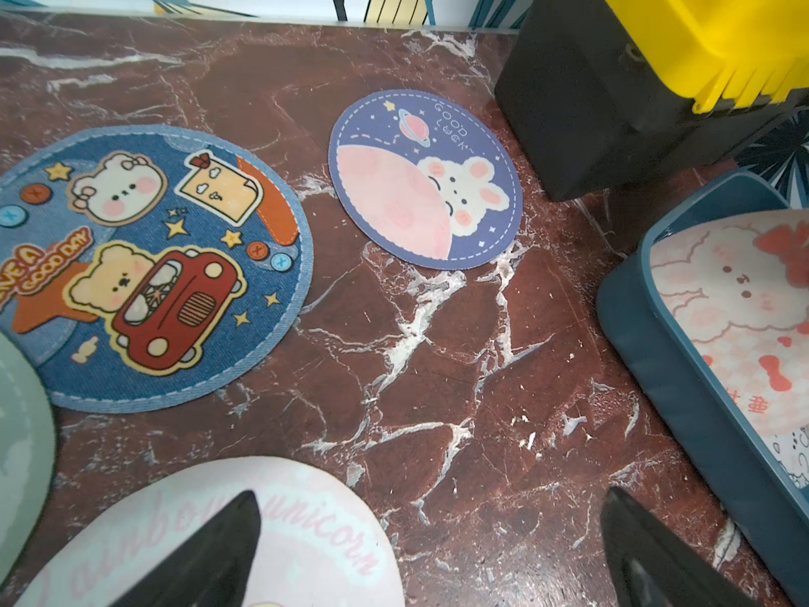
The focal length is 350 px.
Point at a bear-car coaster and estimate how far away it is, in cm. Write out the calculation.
Pixel: (131, 253)
Edge pixels: (29, 157), (248, 368)
Span in the image = sqrt((248 - 29)^2 + (368 - 157)^2) = 304 px
True span ≈ 18.0 cm
Depth = focal length * true span / span in the image = 350 * 18.0 / 304 = 20.7 cm
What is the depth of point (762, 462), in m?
0.218
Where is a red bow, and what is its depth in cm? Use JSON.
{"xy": [782, 240], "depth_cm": 27.6}
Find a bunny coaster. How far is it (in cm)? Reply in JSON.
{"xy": [775, 332], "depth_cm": 26.5}
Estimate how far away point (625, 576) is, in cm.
8.4
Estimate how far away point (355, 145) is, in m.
0.289
